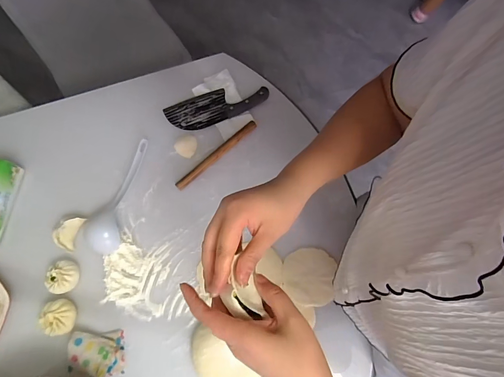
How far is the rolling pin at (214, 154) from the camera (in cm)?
73.4
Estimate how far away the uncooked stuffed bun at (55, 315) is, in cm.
61.8
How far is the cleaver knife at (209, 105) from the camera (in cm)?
77.6
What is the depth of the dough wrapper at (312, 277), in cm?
67.0
